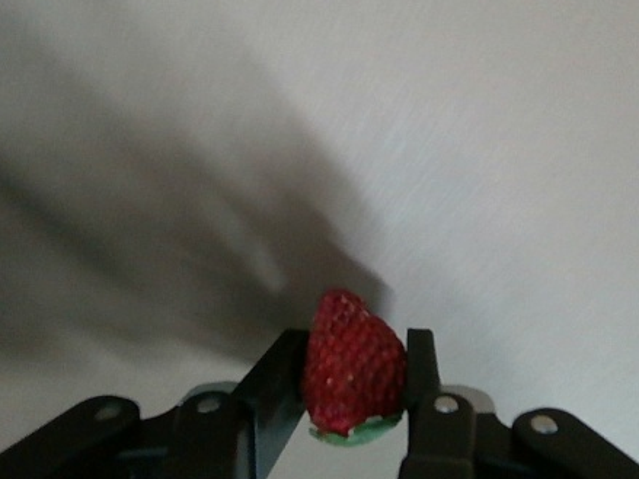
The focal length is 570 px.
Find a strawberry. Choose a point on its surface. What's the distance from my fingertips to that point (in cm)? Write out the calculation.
Where the fingertips would meet: pixel (353, 382), depth ≈ 16.4 cm
Strawberry: pixel (352, 380), depth ≈ 13.1 cm
Forward = object depth - fingertip depth = 13.1 - 16.4 = -3.3 cm
Right of the fingertips ≈ 0.2 cm
Down from the fingertips ≈ -1.3 cm
Total distance = √(forward² + right² + down²) = √((-3.3)² + 0.2² + (-1.3)²) = 3.6 cm
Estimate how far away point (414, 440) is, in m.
0.107
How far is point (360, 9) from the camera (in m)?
0.135
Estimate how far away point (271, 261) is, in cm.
14.6
